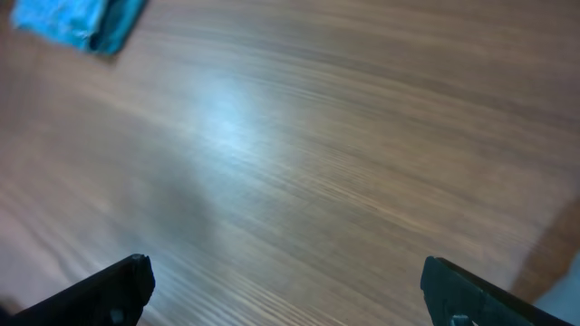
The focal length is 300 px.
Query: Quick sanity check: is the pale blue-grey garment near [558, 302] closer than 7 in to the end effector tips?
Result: nope
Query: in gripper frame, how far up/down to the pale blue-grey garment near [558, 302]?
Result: down: 5.9 in
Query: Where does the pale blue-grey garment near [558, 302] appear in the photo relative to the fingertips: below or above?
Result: below
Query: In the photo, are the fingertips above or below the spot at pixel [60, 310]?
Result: above
